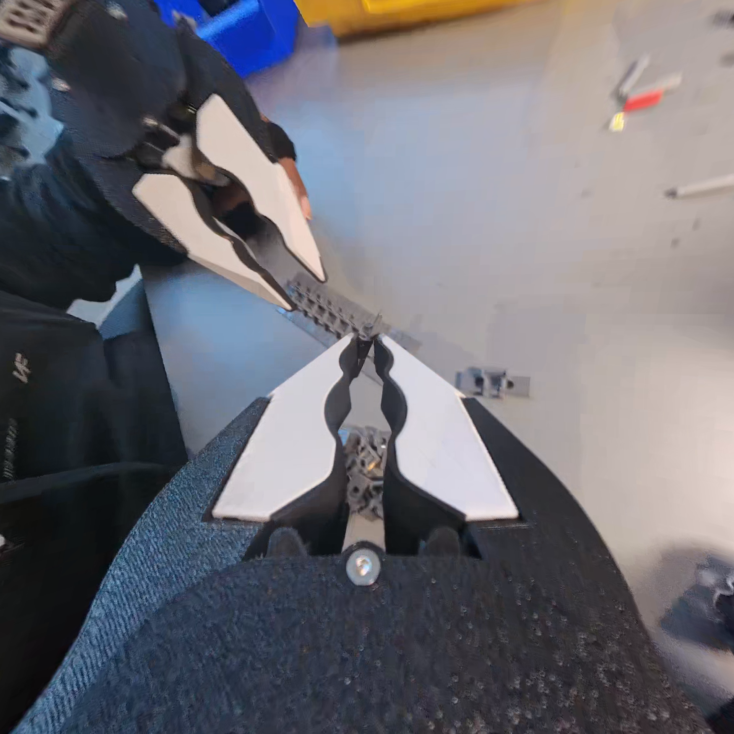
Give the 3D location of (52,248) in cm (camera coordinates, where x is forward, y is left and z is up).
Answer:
(31.9, 32.6, 12.3)

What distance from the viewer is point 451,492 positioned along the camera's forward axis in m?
0.067

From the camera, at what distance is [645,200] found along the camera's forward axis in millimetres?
169

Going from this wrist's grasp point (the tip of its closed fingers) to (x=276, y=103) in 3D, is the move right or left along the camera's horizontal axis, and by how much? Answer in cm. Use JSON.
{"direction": "left", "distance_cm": 9.1}

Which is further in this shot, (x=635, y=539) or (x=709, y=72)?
(x=709, y=72)

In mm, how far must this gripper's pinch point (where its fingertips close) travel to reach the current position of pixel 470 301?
84

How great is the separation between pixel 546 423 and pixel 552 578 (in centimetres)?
13.2

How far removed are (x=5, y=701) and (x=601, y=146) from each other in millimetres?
458

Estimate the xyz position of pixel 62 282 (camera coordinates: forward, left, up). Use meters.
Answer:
(0.335, 0.332, 0.092)

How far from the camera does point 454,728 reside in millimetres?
37

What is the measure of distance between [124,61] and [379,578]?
0.773 feet

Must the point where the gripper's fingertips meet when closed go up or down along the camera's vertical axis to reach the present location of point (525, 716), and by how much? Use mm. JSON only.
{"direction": "down", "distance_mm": 57}

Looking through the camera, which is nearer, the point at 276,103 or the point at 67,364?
the point at 67,364

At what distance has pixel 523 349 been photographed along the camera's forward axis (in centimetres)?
18.0

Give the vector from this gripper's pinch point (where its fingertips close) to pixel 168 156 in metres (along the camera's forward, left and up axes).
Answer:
(0.022, 0.113, 0.105)

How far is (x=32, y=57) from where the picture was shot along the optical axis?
278.9 centimetres

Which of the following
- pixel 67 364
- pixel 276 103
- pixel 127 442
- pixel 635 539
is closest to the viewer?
pixel 635 539

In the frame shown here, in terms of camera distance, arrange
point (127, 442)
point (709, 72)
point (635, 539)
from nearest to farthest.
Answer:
point (635, 539)
point (709, 72)
point (127, 442)

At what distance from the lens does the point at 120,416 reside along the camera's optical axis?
0.248 meters

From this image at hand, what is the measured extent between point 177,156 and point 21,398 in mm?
214

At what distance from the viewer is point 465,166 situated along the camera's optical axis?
0.216 meters

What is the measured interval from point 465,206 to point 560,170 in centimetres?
5.7

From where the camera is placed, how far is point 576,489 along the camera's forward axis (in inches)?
6.21

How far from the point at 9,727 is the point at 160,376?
227mm

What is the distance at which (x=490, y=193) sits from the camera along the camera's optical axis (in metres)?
0.205

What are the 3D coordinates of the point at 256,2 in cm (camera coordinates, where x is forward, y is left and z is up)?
(26.1, 9.4, 30.9)
